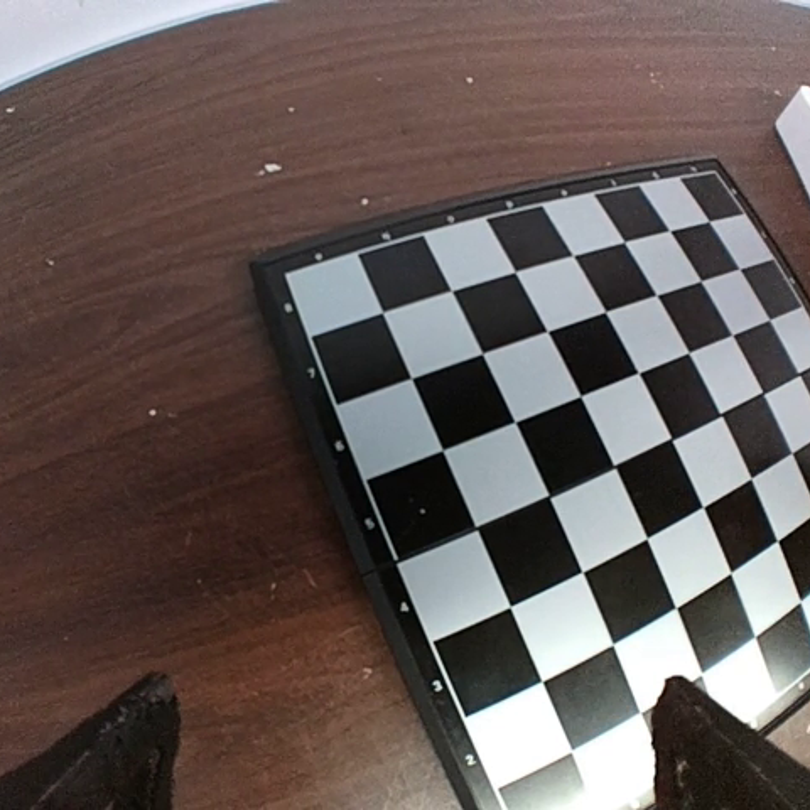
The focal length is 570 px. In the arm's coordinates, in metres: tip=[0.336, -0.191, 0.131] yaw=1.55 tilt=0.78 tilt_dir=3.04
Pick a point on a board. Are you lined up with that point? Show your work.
Board: at (596, 446)
Where the gripper would land if lowered vertically: (394, 668)
Offset right in the image ≈ 0.081 m
Offset up in the image ≈ 0.085 m
Image right, in the arm's axes = (cos(yaw), sin(yaw)) = (cos(1.55), sin(1.55)) = (0.021, 1.000)
Image up, in the arm's axes = (-sin(yaw), cos(yaw)) = (-1.000, 0.021)
Move = offset right * image right + offset up * image up = 0.081 * (0.021, 1.000) + 0.085 * (-1.000, 0.021) = (-0.083, 0.083) m
Goal = tip + move = (0.336, -0.191) + (-0.083, 0.083) = (0.253, -0.108) m
Distance to move = sqrt((-0.083)^2 + 0.083^2) = 0.117 m
Lined up (within 0.02 m)? 0.117 >= 0.02, so no
